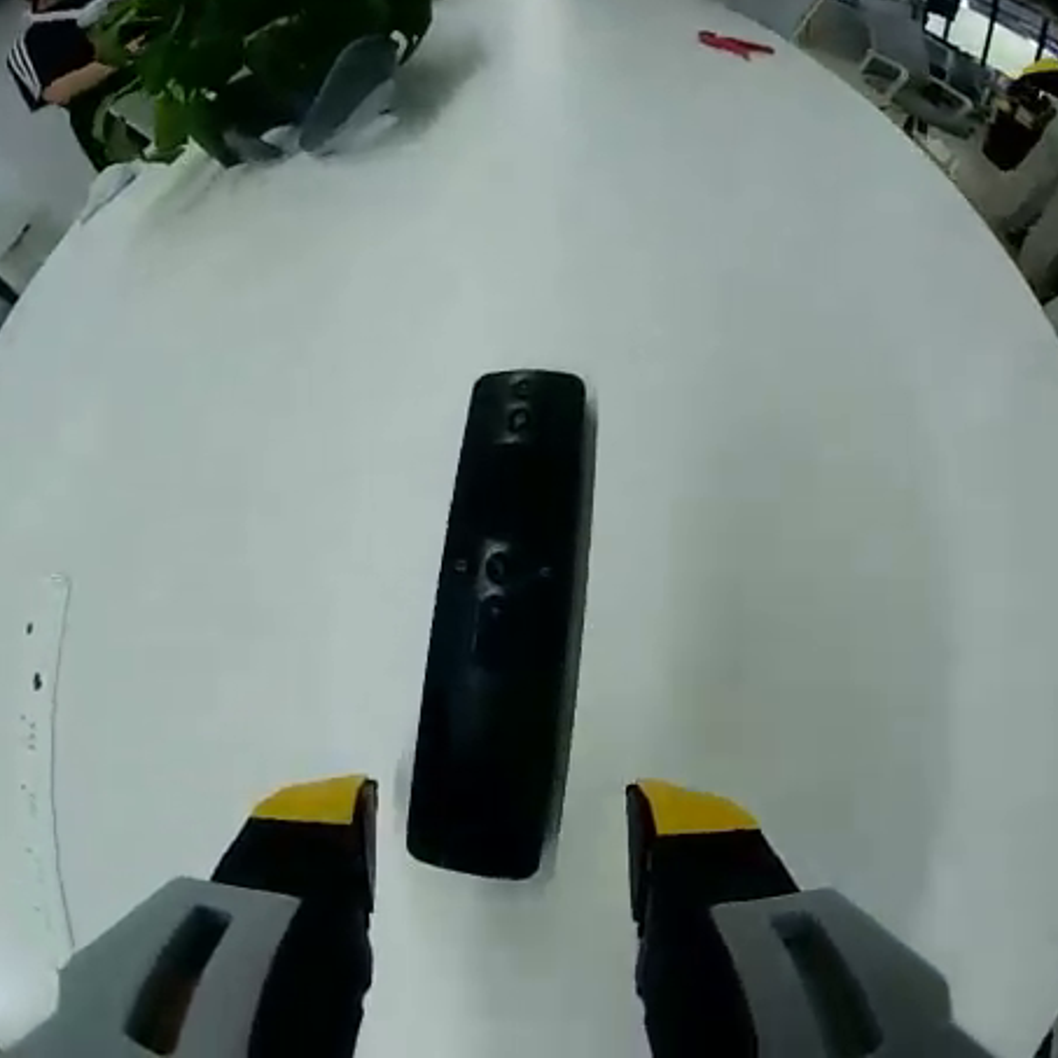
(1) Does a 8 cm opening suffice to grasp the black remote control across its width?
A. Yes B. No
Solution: A. Yes
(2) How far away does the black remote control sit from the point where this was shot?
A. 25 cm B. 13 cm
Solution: B. 13 cm
